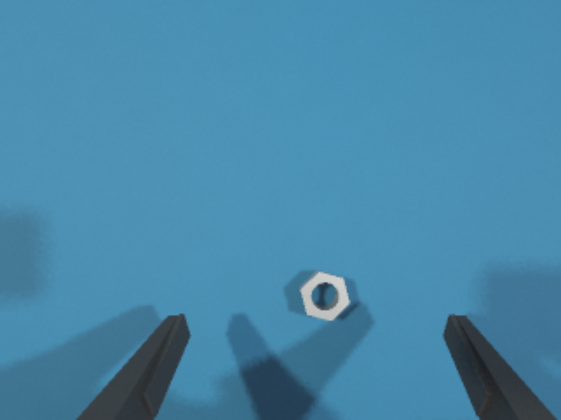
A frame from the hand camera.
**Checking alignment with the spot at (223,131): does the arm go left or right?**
left

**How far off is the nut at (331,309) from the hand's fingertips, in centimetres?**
roughly 2.1 centimetres

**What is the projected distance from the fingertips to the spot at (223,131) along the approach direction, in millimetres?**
roughly 63 millimetres

